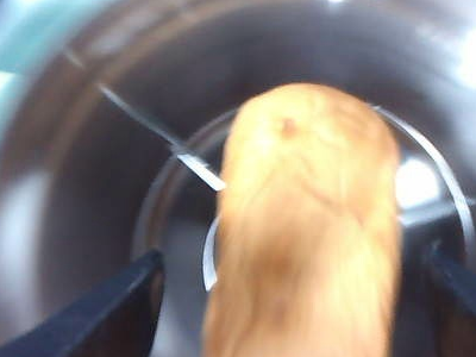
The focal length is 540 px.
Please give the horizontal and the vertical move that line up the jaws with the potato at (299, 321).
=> 0.1 centimetres to the right and 0.9 centimetres down
